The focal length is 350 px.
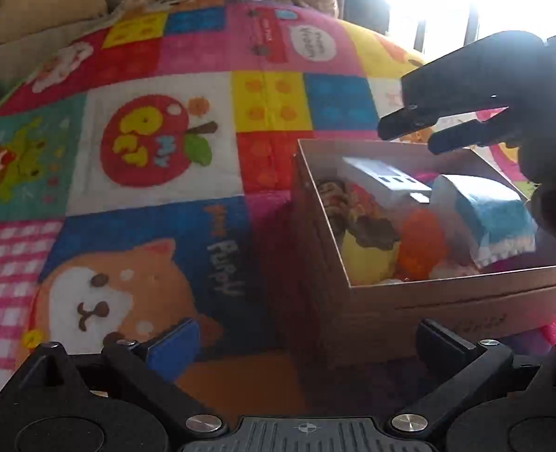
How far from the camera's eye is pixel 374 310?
0.171 meters

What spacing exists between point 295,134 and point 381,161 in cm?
13.3

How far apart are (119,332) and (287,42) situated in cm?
44.6

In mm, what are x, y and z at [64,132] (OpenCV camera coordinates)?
(-276, -121, 377)

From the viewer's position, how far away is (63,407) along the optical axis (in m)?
0.059

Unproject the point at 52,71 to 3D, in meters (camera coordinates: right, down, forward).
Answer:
(-0.356, -0.242, 0.424)

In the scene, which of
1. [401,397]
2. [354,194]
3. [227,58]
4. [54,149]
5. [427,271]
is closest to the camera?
[401,397]

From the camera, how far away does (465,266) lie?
22.0 cm

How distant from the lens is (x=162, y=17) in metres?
0.490

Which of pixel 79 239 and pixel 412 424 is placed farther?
pixel 79 239

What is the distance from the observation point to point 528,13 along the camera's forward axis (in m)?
1.559

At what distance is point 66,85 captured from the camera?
409 mm

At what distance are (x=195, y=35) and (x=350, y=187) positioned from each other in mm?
352

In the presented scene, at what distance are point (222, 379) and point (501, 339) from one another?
19.8cm

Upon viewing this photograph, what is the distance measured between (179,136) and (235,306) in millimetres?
237

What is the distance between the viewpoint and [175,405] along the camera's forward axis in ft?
0.220

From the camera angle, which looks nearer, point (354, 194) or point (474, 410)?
point (474, 410)

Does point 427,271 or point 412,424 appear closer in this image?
point 412,424

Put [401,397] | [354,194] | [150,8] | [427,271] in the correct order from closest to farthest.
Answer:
1. [401,397]
2. [427,271]
3. [354,194]
4. [150,8]

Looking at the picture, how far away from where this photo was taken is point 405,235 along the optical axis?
247mm

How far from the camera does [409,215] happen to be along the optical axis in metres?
0.262

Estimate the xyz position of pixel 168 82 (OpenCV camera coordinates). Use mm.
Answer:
(-146, -187, 416)

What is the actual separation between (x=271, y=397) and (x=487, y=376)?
141mm
